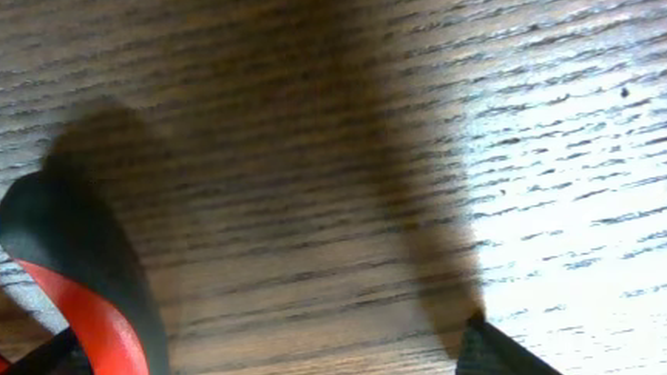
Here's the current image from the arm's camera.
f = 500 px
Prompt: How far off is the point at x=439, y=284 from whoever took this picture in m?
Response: The image puts the point at x=439, y=284 at a depth of 0.093 metres.

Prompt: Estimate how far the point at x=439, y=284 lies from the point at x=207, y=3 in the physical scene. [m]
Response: A string stretched from the point at x=207, y=3 to the point at x=439, y=284 would measure 0.062 metres.

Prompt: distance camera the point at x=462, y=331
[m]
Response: The point at x=462, y=331 sits 0.099 metres from the camera.

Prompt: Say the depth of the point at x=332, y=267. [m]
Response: The point at x=332, y=267 lies at roughly 0.089 metres from the camera.

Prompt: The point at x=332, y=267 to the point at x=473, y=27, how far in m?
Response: Measured point to point, the point at x=332, y=267 and the point at x=473, y=27 are 0.045 metres apart.

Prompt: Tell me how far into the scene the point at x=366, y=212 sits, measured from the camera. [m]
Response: From where the picture was taken, the point at x=366, y=212 is about 0.083 metres away.

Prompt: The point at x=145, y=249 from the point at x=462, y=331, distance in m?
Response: The straight-line distance between the point at x=145, y=249 and the point at x=462, y=331 is 0.061 metres.

